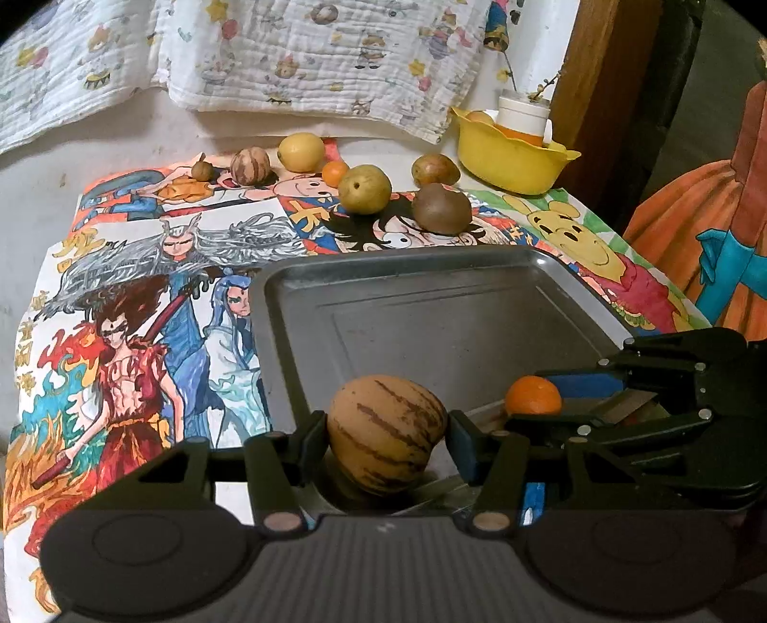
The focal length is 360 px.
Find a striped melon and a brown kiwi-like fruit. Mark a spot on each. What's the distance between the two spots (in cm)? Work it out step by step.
Striped melon: at (384, 422), depth ≈ 13.3 cm
Brown kiwi-like fruit: at (440, 211), depth ≈ 34.1 cm
Gap across the image ≈ 16.6 cm
Depth gap = 34.1 - 13.3 = 20.8 cm
Distance = √(gap across the image² + depth gap²) = √(16.6² + 20.8²) = 26.6 cm
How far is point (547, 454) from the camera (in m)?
0.093
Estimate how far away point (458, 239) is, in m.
0.368
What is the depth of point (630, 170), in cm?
59.8
